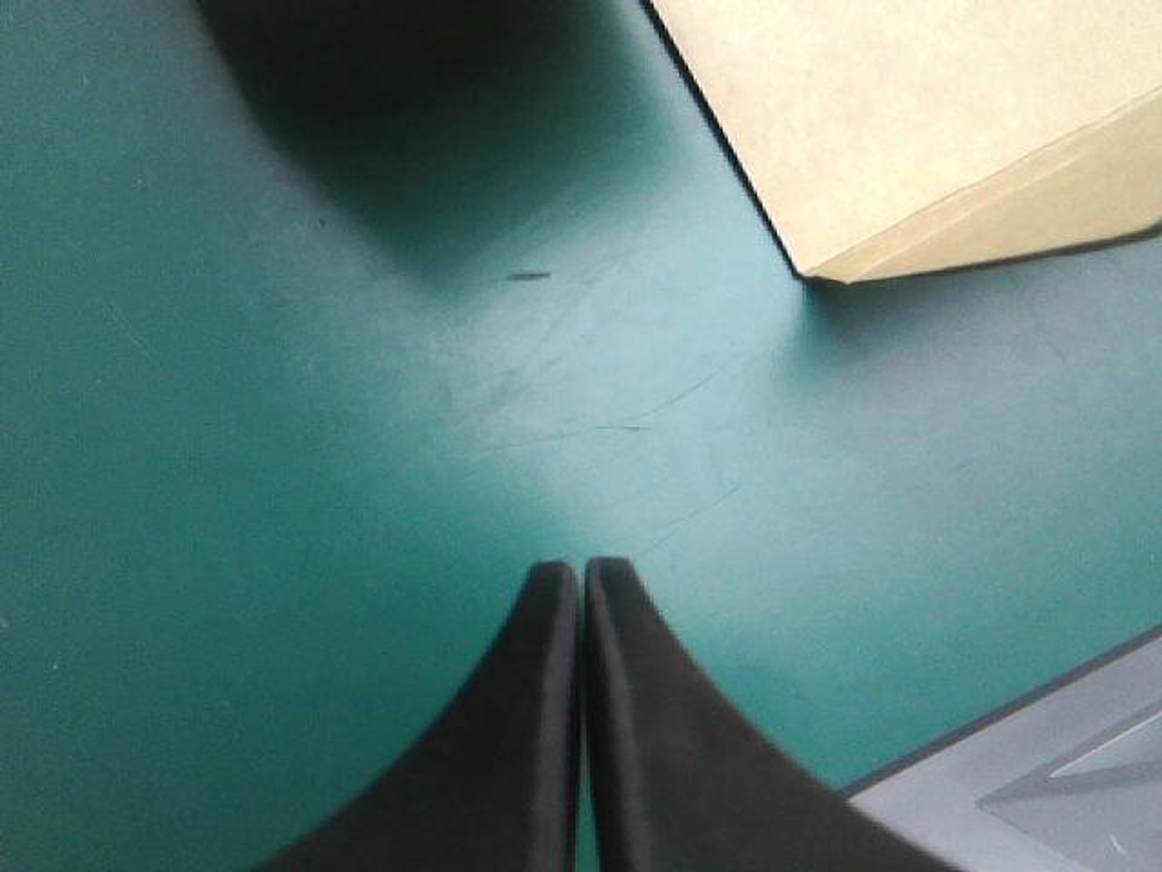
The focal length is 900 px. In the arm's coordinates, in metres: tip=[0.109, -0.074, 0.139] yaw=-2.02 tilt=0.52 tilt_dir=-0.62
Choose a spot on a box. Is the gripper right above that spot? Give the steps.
Box: at (908, 129)
Where the gripper would land: (548, 588)
Gap right in the image ≈ 0.090 m
Gap up in the image ≈ 0.104 m
Image right, in the arm's axes = (cos(yaw), sin(yaw)) = (cos(-2.02), sin(-2.02)) = (-0.434, -0.901)
Image up, in the arm's axes = (-sin(yaw), cos(yaw)) = (0.901, -0.434)
Move = gap right × image right + gap up × image up = 0.090 × (-0.434, -0.901) + 0.104 × (0.901, -0.434) = (0.055, -0.126) m
Target = tip + move = (0.109, -0.074) + (0.055, -0.126) = (0.164, -0.200) m
Length of the move = √(0.055² + (-0.126)²) = 0.137 m
Lined up (within 0.02 m)? 0.137 ≥ 0.02, so no
